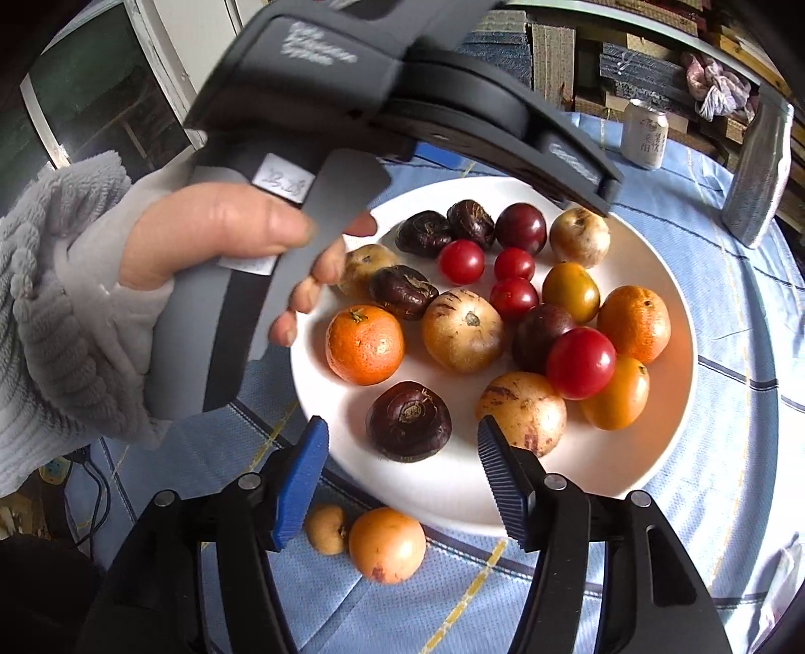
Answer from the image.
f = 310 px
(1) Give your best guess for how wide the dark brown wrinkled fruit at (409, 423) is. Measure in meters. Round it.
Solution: 0.04 m.
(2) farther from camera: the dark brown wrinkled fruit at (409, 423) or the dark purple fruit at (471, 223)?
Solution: The dark purple fruit.
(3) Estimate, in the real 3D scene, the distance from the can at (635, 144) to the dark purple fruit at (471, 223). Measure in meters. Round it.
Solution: 0.31 m.
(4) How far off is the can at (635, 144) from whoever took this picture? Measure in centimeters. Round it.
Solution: 25 cm.
